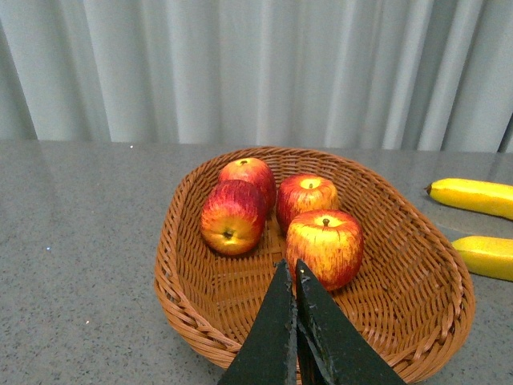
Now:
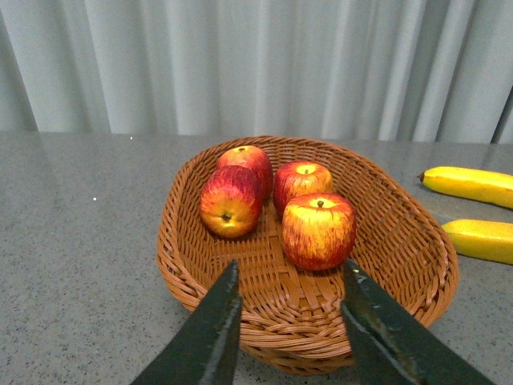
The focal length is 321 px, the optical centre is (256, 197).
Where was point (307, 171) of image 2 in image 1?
[311, 185]
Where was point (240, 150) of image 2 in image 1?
[242, 163]
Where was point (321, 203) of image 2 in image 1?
[326, 221]
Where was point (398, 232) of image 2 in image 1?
[407, 251]
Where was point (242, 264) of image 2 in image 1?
[244, 284]
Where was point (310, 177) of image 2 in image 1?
[315, 192]
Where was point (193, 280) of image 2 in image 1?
[192, 308]
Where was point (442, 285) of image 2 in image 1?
[457, 314]
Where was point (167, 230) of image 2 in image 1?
[166, 251]
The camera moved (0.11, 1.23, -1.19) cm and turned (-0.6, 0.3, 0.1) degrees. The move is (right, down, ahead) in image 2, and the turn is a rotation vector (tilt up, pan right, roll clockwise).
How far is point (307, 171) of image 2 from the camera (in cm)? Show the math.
Match in image 1: (311, 185)
Lens distortion: small
Without the rotation = (311, 185) rotated by (0.6, -0.3, -0.1) degrees = (309, 182)
Parallax in y = 182 - 171 = 11 px
Pixels from centre = 182 - 197 = -15 px
Depth = (focal length * move down - pixels from centre * move ahead) / parallax = (321 * 1.23 - (-15) * (-1.19)) / 11 = (394.83 - 17.85) / 11 = 376.98 / 11 = 34.3 cm
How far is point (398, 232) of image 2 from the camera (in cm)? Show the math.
Match in image 1: (407, 251)
Lens distortion: small
Without the rotation = (407, 251) rotated by (0.6, -0.3, -0.1) degrees = (405, 247)
Parallax in y = 247 - 232 = 15 px
Pixels from centre = 247 - 197 = 50 px
Depth = (focal length * move down - pixels from centre * move ahead) / parallax = (321 * 1.23 - 50 * (-1.19)) / 15 = (394.83 - (-59.5)) / 15 = 454.33 / 15 = 30.3 cm
